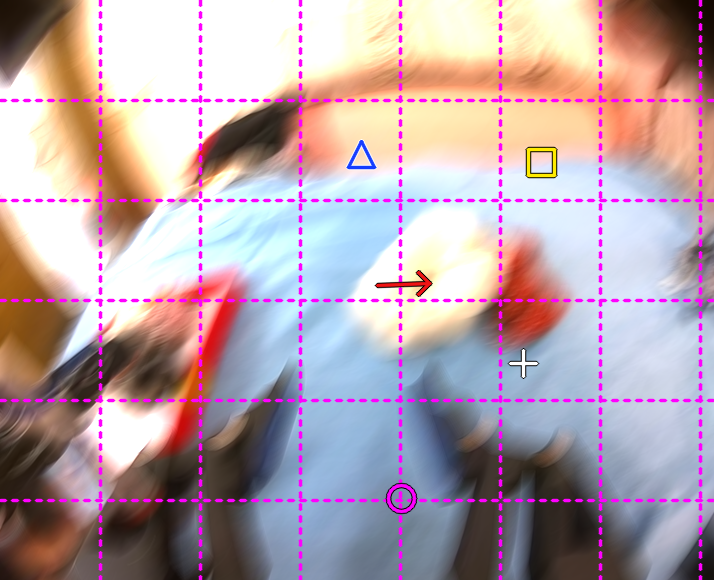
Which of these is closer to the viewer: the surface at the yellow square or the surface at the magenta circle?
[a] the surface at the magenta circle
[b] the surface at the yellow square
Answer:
a
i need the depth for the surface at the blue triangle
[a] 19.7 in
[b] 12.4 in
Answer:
a
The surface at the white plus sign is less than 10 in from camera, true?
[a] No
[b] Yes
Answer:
b
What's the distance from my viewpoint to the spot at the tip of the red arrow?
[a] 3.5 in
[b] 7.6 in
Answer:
b
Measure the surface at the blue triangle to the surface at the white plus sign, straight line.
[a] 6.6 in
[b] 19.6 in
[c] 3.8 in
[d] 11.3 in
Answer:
b
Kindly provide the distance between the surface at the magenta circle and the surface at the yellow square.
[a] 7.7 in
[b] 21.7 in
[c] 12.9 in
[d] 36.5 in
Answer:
b
